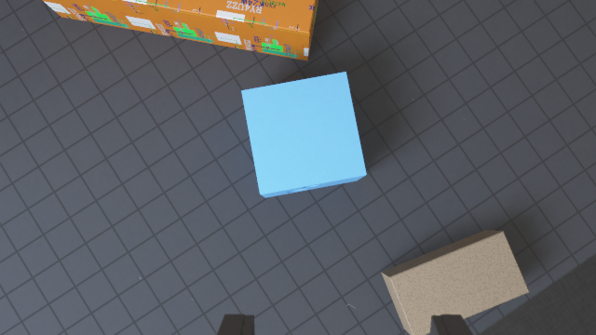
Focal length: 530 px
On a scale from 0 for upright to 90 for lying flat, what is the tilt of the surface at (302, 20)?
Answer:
Approximately 90 degrees
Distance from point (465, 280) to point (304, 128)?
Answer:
Approximately 6.5 in
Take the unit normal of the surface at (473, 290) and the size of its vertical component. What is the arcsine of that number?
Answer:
Approximately 90 degrees
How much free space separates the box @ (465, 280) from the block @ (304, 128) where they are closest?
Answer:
Approximately 3.0 in
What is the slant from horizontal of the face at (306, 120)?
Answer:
Approximately 0 degrees
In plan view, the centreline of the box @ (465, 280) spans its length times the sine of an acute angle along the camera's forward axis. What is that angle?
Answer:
Approximately 22 degrees
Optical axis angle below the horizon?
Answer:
Approximately 84 degrees
